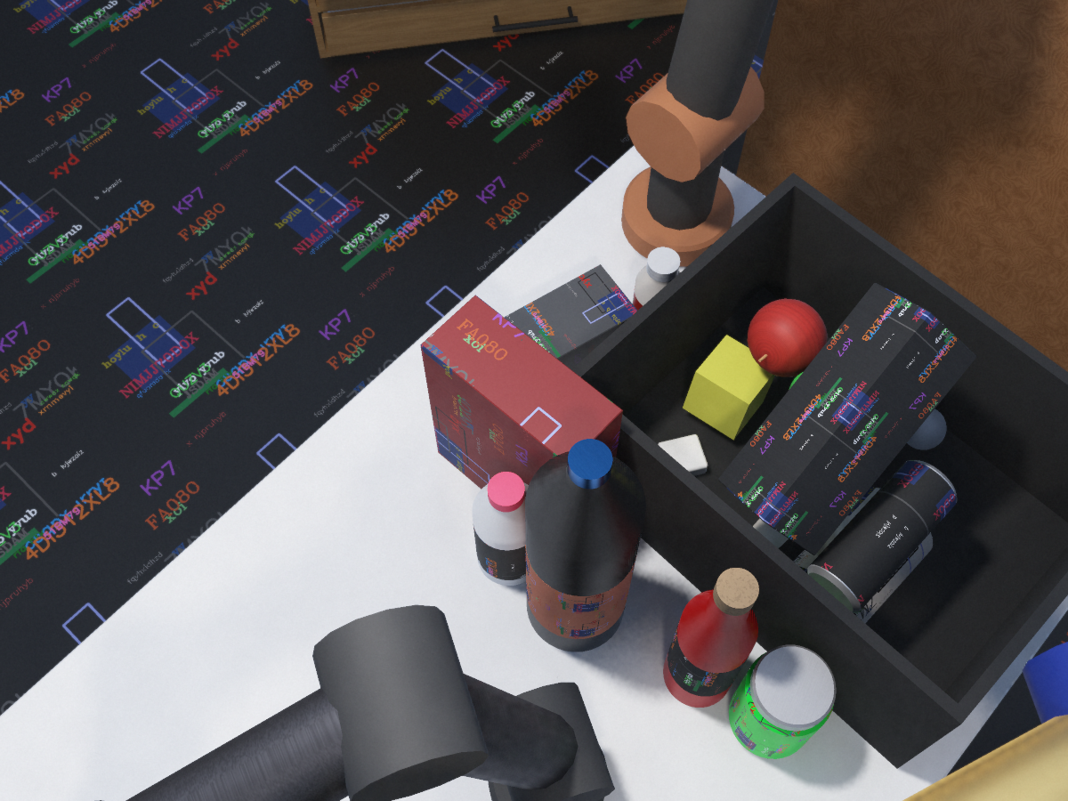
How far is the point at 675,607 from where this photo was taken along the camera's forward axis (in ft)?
3.516

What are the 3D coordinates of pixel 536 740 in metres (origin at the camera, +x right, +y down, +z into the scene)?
(0.001, 0.219, 0.772)

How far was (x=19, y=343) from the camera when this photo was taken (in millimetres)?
1957

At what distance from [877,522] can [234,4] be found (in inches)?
71.38

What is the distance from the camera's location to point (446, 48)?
225.6 cm

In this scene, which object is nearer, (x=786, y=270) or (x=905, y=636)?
(x=905, y=636)

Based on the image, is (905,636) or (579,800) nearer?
(579,800)

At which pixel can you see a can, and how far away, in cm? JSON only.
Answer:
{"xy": [884, 534], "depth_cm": 95.7}

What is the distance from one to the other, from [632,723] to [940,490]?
0.323m

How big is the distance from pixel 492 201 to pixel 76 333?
73.2 centimetres

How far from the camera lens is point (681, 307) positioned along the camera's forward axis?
106.6cm

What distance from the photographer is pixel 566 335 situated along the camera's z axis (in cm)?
111.3

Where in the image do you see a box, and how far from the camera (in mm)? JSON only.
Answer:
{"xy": [846, 417], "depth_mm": 903}

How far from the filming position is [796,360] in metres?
1.040

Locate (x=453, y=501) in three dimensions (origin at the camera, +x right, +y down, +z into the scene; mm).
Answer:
(-75, 95, 1119)

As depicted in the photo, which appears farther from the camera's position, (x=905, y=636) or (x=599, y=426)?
(x=905, y=636)

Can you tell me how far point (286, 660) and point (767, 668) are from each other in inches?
16.43

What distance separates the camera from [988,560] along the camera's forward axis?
1090 mm

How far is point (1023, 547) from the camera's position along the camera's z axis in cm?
109.5
